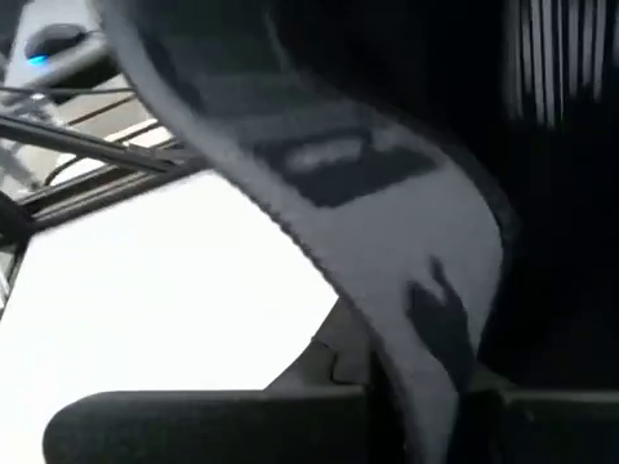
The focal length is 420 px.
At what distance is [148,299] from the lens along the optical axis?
0.433 metres

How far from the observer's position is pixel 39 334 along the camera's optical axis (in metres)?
0.452

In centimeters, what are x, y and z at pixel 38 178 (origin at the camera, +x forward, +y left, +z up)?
(60.1, 38.3, 7.5)

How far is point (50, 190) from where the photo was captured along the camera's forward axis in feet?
1.917

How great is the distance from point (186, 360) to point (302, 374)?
0.342 meters

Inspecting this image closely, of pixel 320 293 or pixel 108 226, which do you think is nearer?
pixel 320 293

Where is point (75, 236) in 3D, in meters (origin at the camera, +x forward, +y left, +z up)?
(0.541, 0.297, -0.006)

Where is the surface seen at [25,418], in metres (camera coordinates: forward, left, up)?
(0.390, 0.261, -0.171)

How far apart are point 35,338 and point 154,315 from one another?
144 mm

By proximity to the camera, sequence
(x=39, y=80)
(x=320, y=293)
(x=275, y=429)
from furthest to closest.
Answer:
1. (x=39, y=80)
2. (x=320, y=293)
3. (x=275, y=429)

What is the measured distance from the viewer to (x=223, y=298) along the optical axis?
1.323 ft

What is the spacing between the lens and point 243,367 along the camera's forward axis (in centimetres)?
35.1

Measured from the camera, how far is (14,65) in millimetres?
823

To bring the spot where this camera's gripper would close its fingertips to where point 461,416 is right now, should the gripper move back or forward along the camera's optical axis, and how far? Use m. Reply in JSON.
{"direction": "back", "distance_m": 0.059}

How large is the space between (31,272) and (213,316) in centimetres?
28.3

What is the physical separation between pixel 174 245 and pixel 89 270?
0.361 ft

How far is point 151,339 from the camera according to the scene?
0.400 metres

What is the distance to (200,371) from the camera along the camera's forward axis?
36.3 cm

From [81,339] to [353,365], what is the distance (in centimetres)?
44.3

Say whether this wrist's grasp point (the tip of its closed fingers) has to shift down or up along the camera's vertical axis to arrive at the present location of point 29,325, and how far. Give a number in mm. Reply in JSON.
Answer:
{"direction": "down", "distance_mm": 83}

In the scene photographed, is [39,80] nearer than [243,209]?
No

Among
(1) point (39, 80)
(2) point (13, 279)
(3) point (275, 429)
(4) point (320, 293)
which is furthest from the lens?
(1) point (39, 80)

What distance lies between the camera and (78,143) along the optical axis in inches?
19.21

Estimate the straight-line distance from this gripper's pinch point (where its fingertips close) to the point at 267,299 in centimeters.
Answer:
28.5

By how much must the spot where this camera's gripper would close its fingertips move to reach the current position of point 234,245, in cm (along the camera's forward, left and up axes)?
(33.4, 9.3, 0.5)

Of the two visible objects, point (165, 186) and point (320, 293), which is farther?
point (165, 186)

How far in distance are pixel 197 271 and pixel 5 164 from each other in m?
0.331
